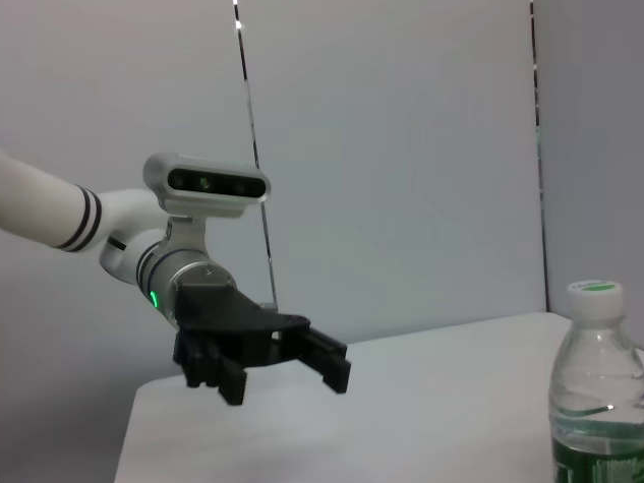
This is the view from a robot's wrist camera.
<question>Between the point at (587, 94) and the point at (504, 208), which is further from where the shot was taken? Tell me briefly.</question>
<answer>That's the point at (504, 208).</answer>
<question>How much deeper does the point at (100, 141) sit in the image than the point at (583, 319)? Tell me briefly.</question>
<answer>The point at (100, 141) is farther by 41 cm.</answer>
<question>How much distance separates the camera from the point at (5, 453)? Tell me briefly.</question>
<answer>82 cm.</answer>
<question>Need depth of the point at (279, 286) from the camera. Tell me briefly.</question>
<answer>I'd estimate 85 cm.</answer>
<question>What distance is the point at (36, 272) from the camera at? Tell me briefly.</question>
<answer>The camera is 78 cm from the point at (36, 272).</answer>
<question>What's the 3D distance the point at (279, 286) to the point at (504, 208)? Tell me briefly.</question>
<answer>Just about 34 cm.</answer>
<question>distance the point at (36, 272) and the point at (100, 141)
Tell me briefly.</question>
<answer>roughly 18 cm</answer>
